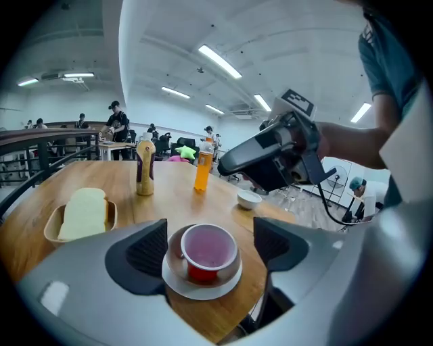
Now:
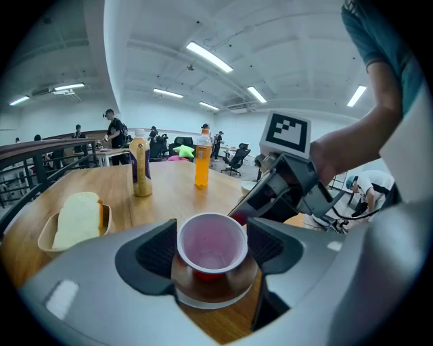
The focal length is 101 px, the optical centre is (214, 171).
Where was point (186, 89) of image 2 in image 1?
[194, 90]
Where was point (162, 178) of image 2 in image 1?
[162, 178]
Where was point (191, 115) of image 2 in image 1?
[196, 117]
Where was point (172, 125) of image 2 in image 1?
[177, 124]
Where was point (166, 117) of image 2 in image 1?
[171, 116]
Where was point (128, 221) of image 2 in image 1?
[131, 218]
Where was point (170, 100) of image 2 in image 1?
[177, 99]
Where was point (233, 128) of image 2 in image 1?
[236, 133]
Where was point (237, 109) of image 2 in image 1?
[241, 115]
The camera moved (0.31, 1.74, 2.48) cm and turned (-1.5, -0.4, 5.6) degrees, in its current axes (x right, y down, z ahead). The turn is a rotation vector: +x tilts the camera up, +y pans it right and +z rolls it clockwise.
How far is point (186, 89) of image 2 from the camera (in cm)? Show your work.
Match in image 1: (194, 90)
Lens distortion: too large to triangulate
Estimated depth ≈ 383.8 cm
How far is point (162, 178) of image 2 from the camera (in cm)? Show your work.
Match in image 1: (162, 178)
Lens distortion: small
Corrected for the turn = (162, 178) rotated by (1.5, 0.4, -5.6) degrees = (164, 180)
Parallax in x = 164 - 162 = 2 px, too small to triangulate
Estimated depth ≈ 47.4 cm
